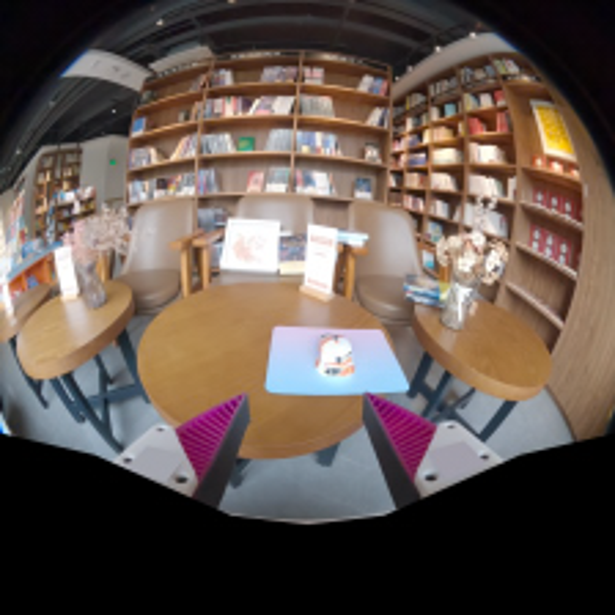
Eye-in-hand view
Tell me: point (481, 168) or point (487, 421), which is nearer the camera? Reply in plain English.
Between point (481, 168) and point (487, 421), the one more in the foreground is point (487, 421).
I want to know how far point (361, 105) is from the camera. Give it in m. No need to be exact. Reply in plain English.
Point (361, 105) sits 1.7 metres from the camera.
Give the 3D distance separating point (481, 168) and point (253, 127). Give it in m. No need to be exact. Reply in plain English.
From point (481, 168) to point (253, 127) it is 2.3 metres.
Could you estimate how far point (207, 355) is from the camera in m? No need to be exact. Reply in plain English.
In this image, the depth of point (207, 355) is roughly 0.4 metres.
